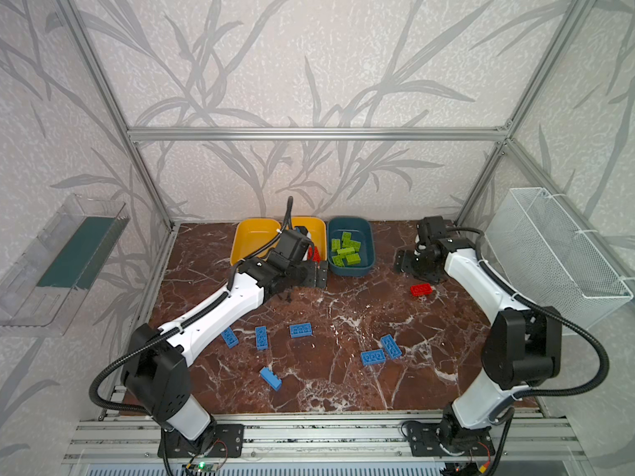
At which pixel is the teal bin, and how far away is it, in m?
(359, 270), 1.077 m
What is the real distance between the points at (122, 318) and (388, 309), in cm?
85.0
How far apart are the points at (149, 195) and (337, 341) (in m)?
0.840
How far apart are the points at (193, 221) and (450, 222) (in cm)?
105.3
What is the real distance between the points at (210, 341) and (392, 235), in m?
0.884
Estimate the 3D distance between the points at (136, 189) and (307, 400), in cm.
87.9
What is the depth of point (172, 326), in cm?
46.5
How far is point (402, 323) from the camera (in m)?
0.956
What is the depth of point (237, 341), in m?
0.901
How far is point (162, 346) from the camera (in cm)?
46.4
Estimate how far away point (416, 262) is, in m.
0.785
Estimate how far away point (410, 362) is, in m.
0.877
